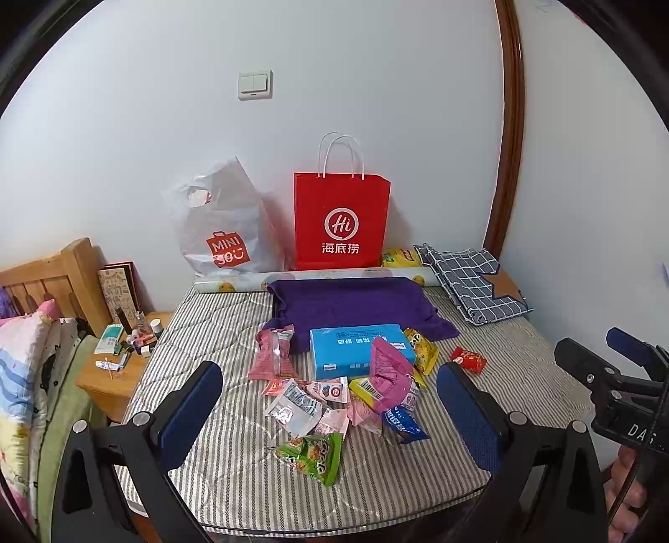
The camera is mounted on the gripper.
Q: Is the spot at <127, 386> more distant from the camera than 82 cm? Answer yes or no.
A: No.
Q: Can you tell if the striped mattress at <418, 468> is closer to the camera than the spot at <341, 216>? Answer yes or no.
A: Yes.
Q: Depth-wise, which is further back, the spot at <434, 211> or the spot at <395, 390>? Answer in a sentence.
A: In terms of distance to the camera, between the spot at <434, 211> and the spot at <395, 390> the larger belongs to the spot at <434, 211>.
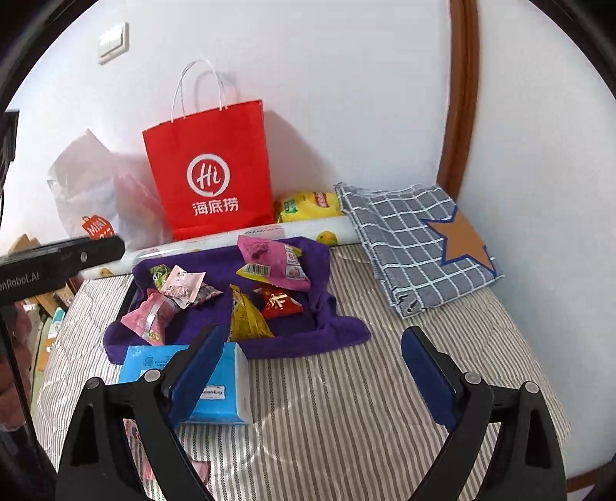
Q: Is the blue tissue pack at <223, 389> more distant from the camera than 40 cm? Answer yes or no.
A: No.
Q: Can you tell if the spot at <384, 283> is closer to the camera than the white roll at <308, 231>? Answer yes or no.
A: Yes.
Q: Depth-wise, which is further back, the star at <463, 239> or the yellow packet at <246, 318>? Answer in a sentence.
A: In terms of distance to the camera, between the star at <463, 239> and the yellow packet at <246, 318> the larger belongs to the star.
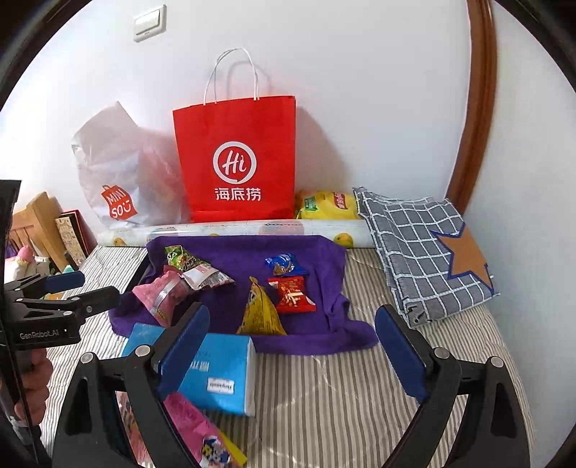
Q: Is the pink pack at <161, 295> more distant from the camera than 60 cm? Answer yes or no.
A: No.
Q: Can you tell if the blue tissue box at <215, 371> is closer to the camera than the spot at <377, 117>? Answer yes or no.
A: Yes.
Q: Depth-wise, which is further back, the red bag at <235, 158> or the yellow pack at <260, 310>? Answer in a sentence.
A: In terms of distance to the camera, between the red bag at <235, 158> and the yellow pack at <260, 310> the larger belongs to the red bag.
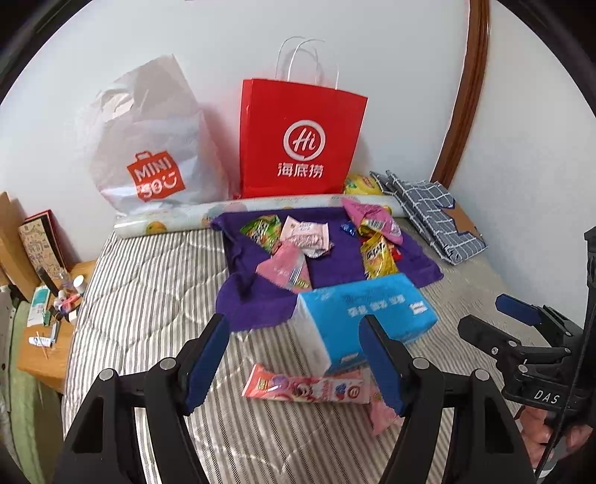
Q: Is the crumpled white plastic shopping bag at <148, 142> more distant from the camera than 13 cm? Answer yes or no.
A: Yes.
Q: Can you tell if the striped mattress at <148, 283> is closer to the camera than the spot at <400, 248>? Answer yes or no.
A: Yes.
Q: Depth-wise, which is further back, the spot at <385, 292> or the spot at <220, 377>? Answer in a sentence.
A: In terms of distance to the camera, between the spot at <385, 292> and the spot at <220, 377> the larger belongs to the spot at <385, 292>.
